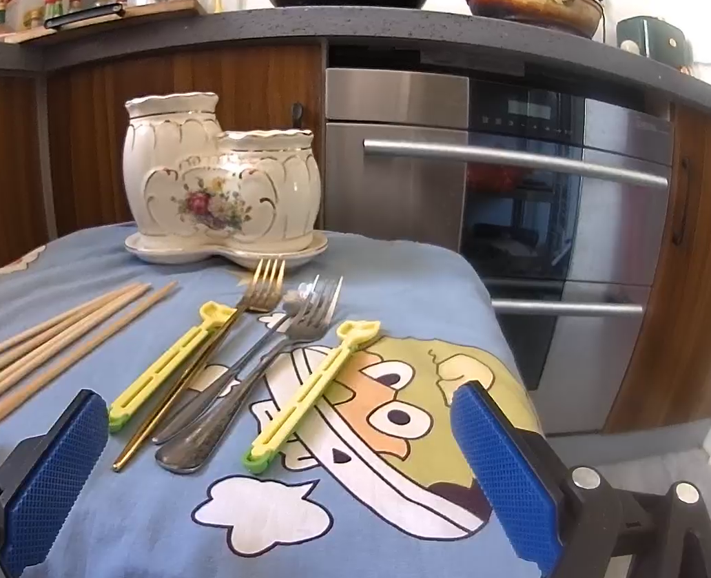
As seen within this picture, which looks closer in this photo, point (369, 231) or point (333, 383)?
point (333, 383)

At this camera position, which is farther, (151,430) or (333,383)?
(333,383)

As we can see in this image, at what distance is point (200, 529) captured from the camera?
0.12 metres

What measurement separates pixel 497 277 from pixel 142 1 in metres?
1.18

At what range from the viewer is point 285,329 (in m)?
0.26

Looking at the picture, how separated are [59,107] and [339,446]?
69.0 cm

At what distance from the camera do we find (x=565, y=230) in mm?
601

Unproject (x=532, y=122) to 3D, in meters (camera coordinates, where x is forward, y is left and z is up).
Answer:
(0.544, -0.265, 0.233)

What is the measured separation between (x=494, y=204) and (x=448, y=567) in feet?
1.80

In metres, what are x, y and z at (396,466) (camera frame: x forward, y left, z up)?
(0.156, -0.018, -0.069)

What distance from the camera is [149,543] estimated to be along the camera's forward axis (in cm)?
10.7

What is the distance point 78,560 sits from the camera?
0.09m

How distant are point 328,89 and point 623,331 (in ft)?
2.08

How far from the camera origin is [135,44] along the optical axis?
0.47m

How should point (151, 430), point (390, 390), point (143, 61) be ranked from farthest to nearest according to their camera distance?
point (143, 61), point (390, 390), point (151, 430)

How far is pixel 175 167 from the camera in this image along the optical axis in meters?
0.30

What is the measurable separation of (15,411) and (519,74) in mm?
772

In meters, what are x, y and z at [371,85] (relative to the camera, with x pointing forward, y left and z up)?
(0.530, -0.029, 0.274)

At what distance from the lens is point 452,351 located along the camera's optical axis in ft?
0.80

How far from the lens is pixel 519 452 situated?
83 millimetres

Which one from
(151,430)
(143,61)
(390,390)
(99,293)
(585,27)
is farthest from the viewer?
(585,27)

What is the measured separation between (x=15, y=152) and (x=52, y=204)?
0.13 metres

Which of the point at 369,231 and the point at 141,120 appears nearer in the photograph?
the point at 141,120
